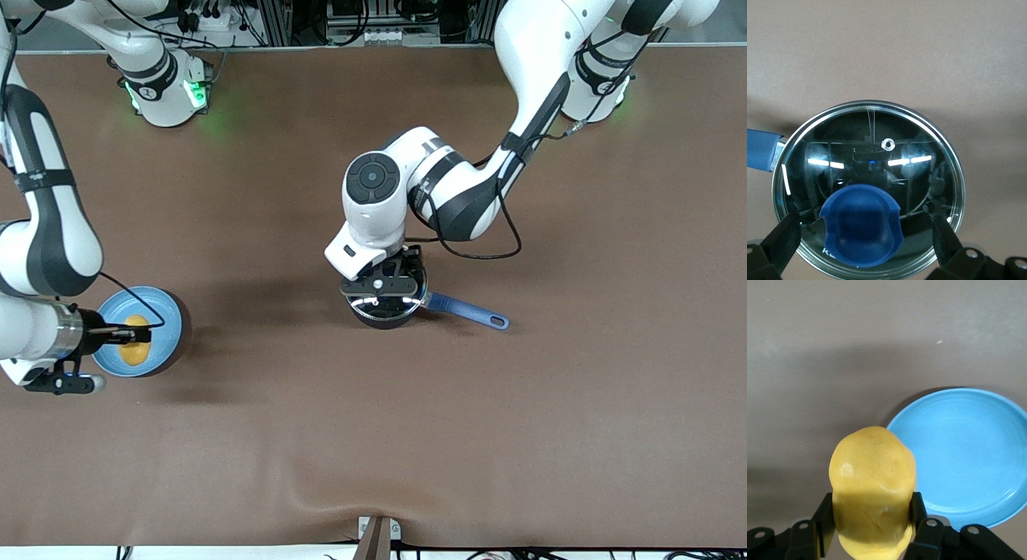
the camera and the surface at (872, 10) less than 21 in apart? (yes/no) Yes
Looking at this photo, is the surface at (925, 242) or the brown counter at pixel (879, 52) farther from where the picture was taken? brown counter at pixel (879, 52)
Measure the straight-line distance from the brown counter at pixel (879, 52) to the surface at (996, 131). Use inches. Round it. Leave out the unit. 7
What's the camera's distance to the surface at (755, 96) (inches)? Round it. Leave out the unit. 11
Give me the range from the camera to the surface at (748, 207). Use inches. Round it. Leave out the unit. 12
